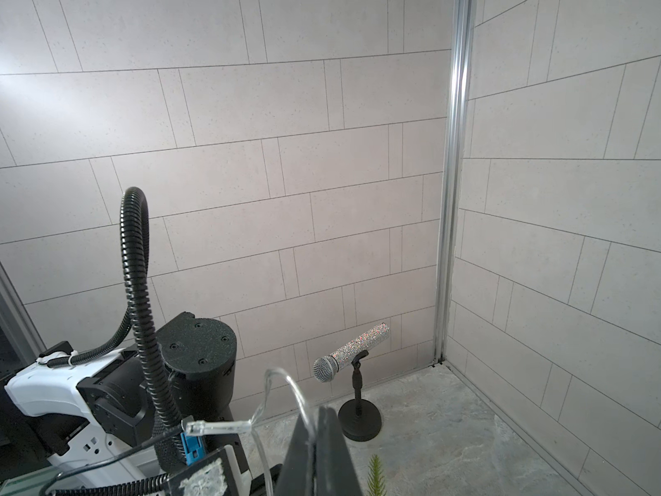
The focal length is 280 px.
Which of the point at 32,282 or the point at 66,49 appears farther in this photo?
the point at 32,282

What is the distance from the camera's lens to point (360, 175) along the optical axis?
69.8 cm

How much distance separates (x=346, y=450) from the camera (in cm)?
7.2

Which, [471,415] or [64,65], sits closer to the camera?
[64,65]

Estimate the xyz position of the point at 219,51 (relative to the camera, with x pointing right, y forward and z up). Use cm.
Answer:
(-21.4, 53.8, 34.9)

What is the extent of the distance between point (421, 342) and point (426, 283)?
0.199 metres

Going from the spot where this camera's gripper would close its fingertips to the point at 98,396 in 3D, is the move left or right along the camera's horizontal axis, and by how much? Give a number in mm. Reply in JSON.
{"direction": "left", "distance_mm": 209}

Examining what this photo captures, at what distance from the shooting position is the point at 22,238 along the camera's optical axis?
50.9 centimetres

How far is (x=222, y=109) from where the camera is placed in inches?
22.26

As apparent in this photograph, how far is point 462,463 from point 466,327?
320 millimetres

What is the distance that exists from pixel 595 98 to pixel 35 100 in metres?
0.923

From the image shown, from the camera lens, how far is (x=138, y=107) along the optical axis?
0.518m

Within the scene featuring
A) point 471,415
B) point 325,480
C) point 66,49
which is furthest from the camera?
point 471,415

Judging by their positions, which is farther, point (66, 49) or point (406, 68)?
point (406, 68)

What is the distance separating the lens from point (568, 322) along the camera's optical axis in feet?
1.816

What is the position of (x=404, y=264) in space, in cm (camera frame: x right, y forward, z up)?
(21.1, 81.3, -4.7)

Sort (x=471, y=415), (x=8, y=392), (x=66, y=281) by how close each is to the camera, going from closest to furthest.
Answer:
(x=8, y=392) < (x=66, y=281) < (x=471, y=415)

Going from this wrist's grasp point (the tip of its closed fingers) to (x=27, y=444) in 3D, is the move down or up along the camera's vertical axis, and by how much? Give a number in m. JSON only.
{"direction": "down", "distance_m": 0.160}

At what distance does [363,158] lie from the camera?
0.690 meters

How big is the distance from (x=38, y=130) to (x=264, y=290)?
51.3 centimetres

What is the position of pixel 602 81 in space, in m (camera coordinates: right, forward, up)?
(0.410, 0.455, 0.233)

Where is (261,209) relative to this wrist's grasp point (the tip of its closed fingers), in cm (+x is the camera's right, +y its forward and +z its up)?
(-15.8, 55.4, 13.7)

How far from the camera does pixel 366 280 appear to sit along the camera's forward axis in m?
0.788

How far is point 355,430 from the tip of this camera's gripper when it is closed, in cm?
71.1

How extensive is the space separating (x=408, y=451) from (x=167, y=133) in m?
0.845

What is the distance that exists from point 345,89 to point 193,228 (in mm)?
443

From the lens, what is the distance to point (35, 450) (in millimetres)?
301
